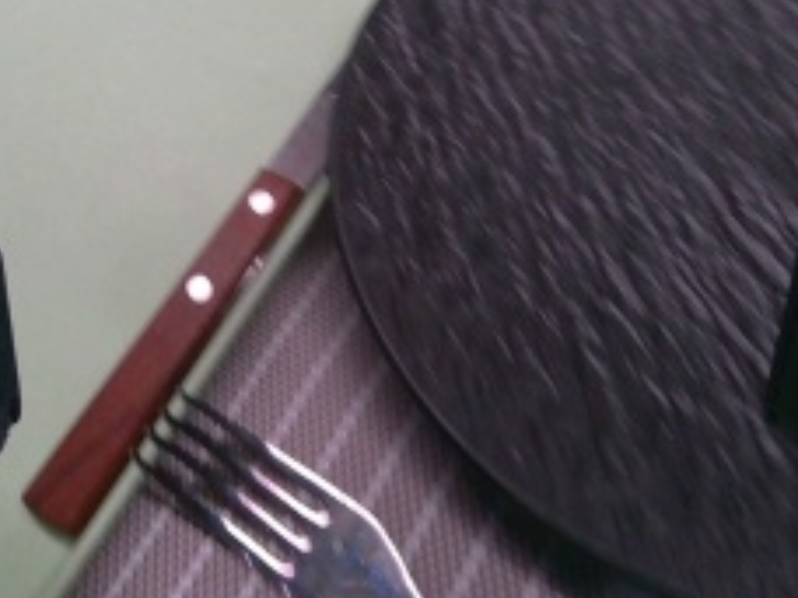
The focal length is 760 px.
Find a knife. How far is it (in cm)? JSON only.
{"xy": [75, 480], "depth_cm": 17.6}
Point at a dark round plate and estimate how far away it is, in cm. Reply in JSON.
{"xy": [701, 68], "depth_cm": 19.3}
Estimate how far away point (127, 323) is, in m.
0.196
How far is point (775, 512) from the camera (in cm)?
14.2
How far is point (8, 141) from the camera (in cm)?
22.7
